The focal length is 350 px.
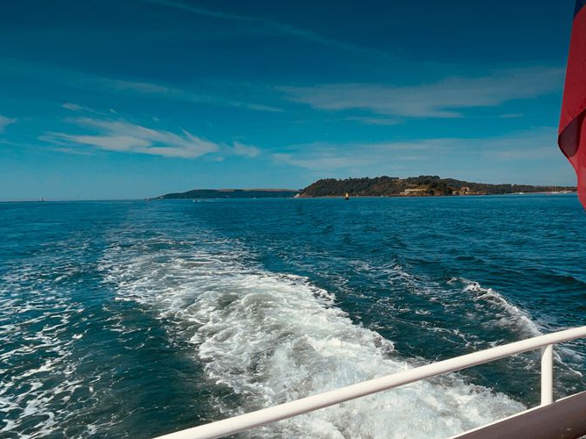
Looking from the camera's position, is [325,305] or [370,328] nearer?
[370,328]

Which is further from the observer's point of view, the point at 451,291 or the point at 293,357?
the point at 451,291

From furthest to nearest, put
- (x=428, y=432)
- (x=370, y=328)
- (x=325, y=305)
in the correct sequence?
(x=325, y=305) > (x=370, y=328) > (x=428, y=432)

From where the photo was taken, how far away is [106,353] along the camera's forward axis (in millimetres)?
8353

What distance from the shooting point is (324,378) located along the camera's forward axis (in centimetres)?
683

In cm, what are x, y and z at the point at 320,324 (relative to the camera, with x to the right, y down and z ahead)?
(75, 288, 969)

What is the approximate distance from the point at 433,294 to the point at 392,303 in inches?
80.2

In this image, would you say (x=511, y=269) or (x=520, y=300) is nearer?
(x=520, y=300)

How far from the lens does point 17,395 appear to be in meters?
6.79

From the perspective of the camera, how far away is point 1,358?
27.5ft

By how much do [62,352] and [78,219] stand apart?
57.3 metres

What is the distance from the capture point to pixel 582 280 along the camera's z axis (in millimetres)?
14547

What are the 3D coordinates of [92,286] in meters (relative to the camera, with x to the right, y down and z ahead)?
(-8.24, 2.77, 14.53)

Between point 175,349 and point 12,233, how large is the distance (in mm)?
39559

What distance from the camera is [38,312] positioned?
11.6 m

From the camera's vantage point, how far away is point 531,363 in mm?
7260

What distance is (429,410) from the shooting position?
5.64 meters

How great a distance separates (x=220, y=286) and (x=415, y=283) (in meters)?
7.79

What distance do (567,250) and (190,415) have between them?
25.0 metres

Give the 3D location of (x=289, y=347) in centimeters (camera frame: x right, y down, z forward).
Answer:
(-8, 302, 834)

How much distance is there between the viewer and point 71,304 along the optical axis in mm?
12294

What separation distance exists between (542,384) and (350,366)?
5139 millimetres

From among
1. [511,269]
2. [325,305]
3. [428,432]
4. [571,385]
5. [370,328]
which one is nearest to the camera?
[428,432]
